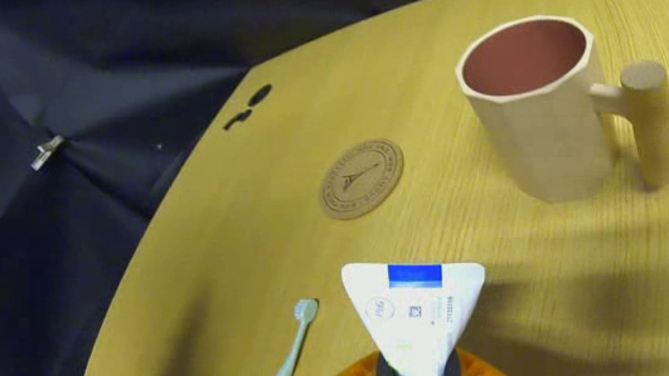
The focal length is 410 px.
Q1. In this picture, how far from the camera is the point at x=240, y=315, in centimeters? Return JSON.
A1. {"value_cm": 38.2}

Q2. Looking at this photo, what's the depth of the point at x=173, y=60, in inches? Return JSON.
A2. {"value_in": 32.2}

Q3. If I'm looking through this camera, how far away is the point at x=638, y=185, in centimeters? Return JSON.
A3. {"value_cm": 20.8}

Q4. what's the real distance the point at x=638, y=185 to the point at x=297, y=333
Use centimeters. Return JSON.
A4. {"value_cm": 28.3}

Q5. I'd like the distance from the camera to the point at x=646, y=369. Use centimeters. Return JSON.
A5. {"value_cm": 14.4}

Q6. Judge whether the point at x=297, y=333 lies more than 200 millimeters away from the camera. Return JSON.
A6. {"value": true}

